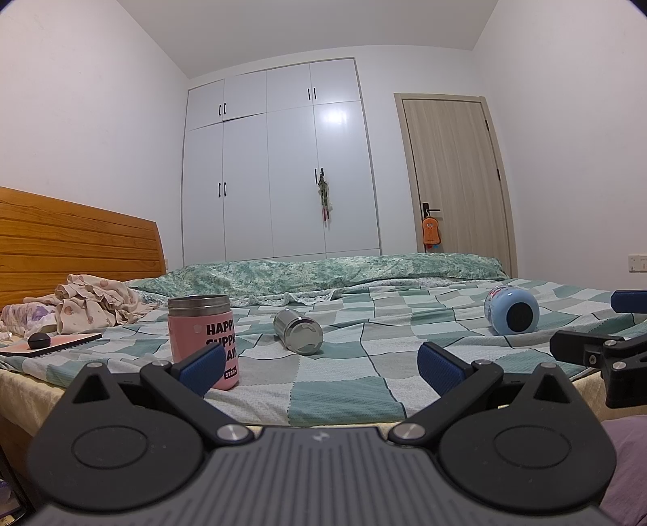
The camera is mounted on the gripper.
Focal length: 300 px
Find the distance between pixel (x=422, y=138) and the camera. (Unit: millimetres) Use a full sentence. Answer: The distance between the lens and pixel (x=422, y=138) is 2376 millimetres.
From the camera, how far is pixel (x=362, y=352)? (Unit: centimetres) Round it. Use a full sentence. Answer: Along the camera's viewing axis, pixel (x=362, y=352) is 46 centimetres out.
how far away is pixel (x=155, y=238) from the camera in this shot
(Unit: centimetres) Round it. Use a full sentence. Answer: The range from the camera to pixel (x=155, y=238) is 205 centimetres.
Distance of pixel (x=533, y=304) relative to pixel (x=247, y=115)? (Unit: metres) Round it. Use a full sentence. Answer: The real-world distance between pixel (x=247, y=115) and pixel (x=533, y=304) is approximately 2.81 metres.
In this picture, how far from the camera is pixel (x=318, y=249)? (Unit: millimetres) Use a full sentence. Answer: The camera is separated from pixel (x=318, y=249) by 2456 millimetres.
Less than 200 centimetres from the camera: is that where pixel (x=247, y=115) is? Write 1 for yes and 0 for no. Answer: 0
